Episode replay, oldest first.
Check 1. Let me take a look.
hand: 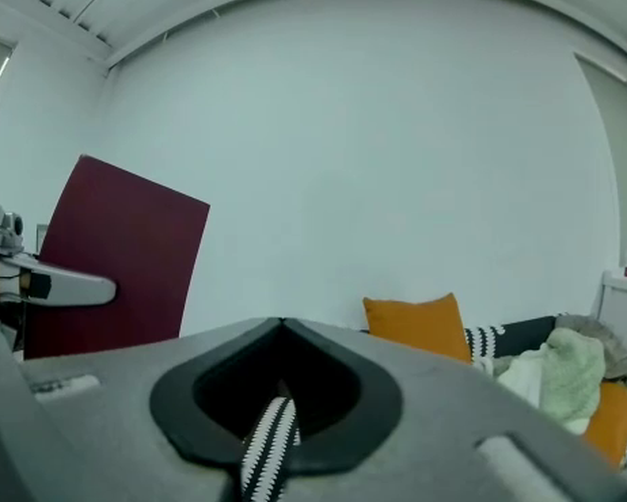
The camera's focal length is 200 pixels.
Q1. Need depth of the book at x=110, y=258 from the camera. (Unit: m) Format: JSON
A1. {"estimate_m": 0.147}

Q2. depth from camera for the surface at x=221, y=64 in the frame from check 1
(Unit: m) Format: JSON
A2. {"estimate_m": 0.822}

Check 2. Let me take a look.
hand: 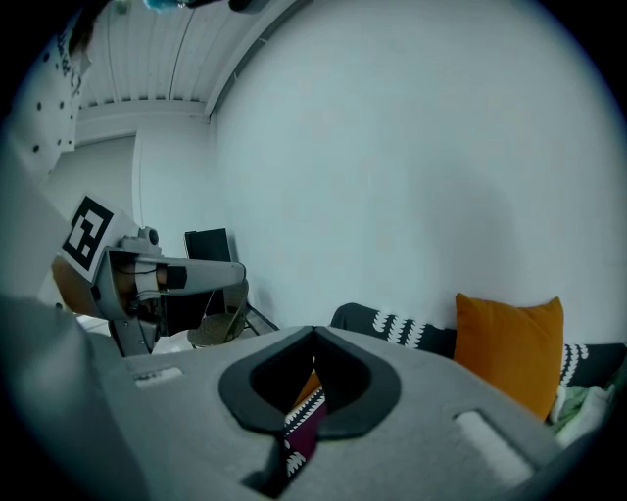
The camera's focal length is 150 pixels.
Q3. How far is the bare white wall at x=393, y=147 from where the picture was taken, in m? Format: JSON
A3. {"estimate_m": 0.368}

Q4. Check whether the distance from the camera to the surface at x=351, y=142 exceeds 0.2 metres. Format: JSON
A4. {"estimate": true}

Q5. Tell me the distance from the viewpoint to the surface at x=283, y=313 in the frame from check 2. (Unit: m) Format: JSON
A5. {"estimate_m": 1.052}

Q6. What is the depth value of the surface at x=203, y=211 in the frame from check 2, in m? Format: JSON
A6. {"estimate_m": 1.526}

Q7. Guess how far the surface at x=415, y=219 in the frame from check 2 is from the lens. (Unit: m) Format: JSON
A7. {"estimate_m": 0.384}

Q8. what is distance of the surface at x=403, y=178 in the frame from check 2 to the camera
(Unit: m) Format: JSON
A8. {"estimate_m": 0.379}

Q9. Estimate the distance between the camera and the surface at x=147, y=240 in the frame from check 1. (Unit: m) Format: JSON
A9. {"estimate_m": 0.169}

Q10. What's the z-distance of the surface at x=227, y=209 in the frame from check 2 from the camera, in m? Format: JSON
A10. {"estimate_m": 1.409}

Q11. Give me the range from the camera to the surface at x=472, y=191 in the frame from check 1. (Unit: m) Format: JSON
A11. {"estimate_m": 0.734}

